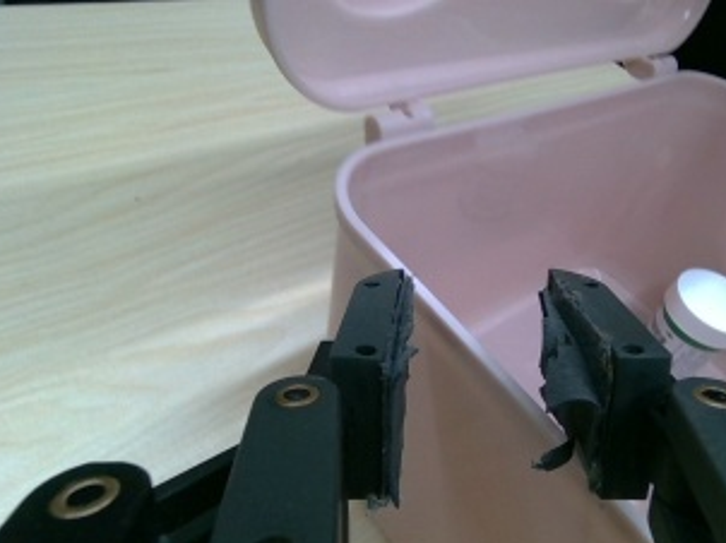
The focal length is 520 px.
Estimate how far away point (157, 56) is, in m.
0.385
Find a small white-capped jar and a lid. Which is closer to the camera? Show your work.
Small white-capped jar: at (707, 315), depth ≈ 23.9 cm
Lid: at (366, 54), depth ≈ 15.8 cm
Comparison: 15.8 < 23.9
Closer: lid
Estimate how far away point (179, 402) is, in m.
0.211
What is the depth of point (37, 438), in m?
0.189
